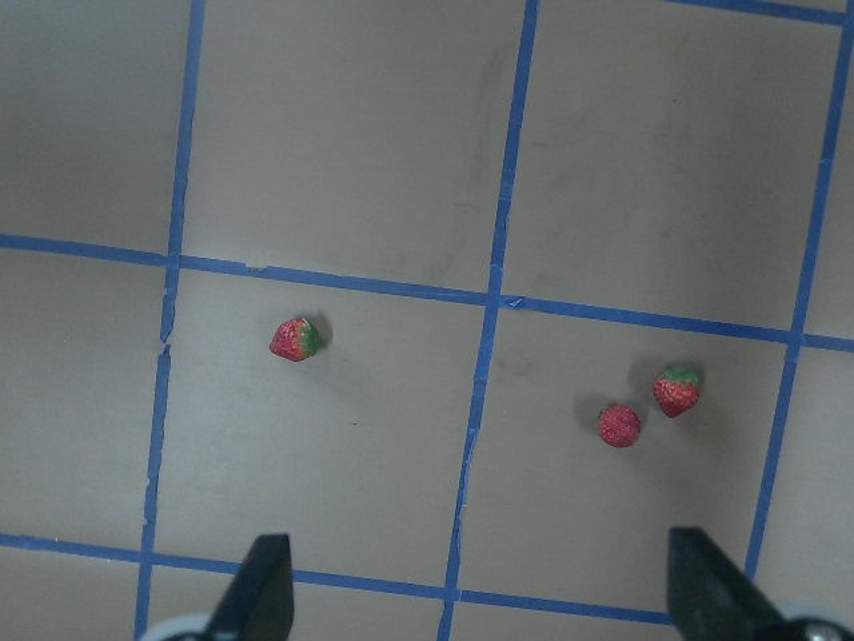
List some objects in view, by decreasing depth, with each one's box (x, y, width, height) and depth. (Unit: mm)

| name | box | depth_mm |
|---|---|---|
| red strawberry | [599, 405, 41, 42] | 456 |
| red strawberry | [653, 367, 46, 51] | 453 |
| red strawberry | [270, 318, 50, 44] | 446 |

